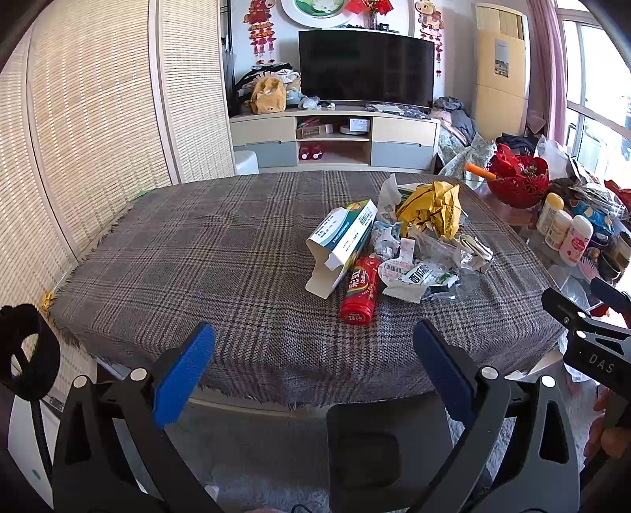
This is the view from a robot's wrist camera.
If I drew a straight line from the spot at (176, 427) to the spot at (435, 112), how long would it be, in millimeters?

2307

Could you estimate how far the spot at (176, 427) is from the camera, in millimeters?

430

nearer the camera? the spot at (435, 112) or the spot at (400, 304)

spot at (400, 304)

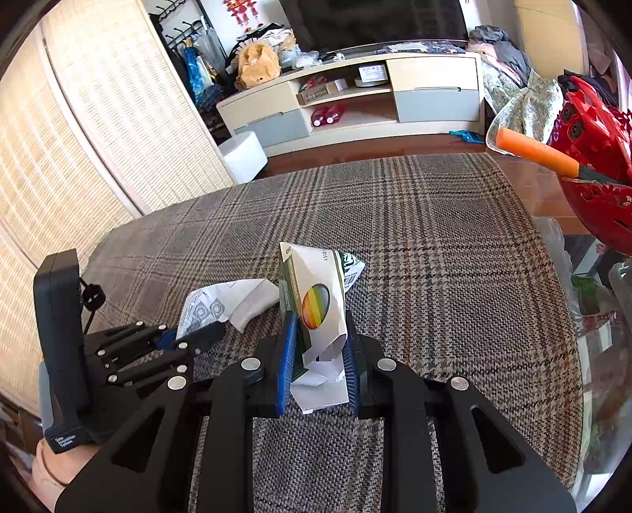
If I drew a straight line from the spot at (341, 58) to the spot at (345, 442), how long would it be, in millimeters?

1523

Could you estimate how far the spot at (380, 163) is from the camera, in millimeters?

290

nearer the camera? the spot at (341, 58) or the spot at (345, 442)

spot at (345, 442)

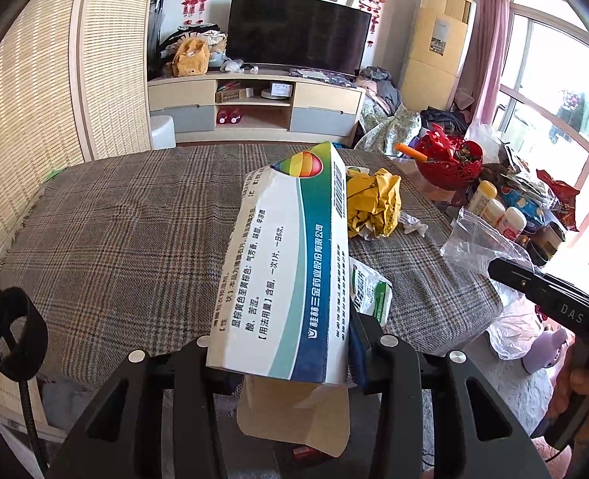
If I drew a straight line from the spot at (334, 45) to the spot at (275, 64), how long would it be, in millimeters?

489

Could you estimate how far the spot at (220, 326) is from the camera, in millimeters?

64

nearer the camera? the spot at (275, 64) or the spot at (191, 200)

spot at (191, 200)

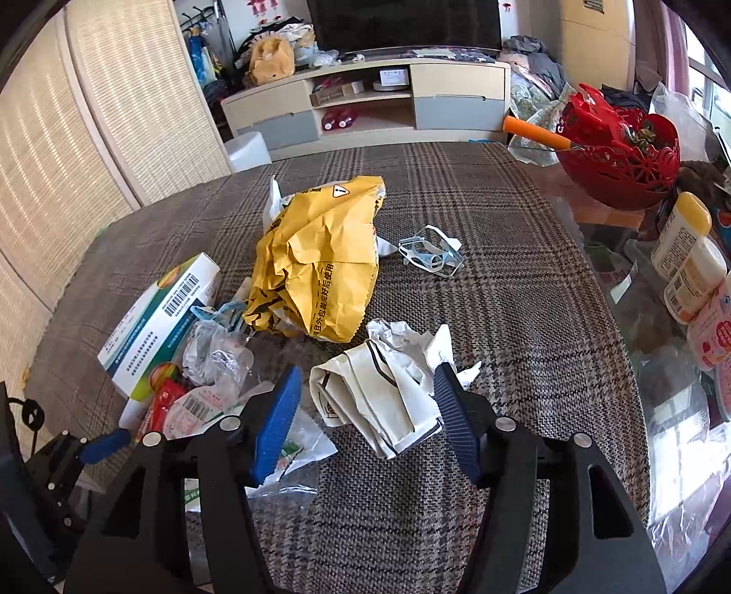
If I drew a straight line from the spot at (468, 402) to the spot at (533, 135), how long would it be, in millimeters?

342

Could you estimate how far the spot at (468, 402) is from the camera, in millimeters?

86

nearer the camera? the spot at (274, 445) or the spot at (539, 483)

spot at (274, 445)

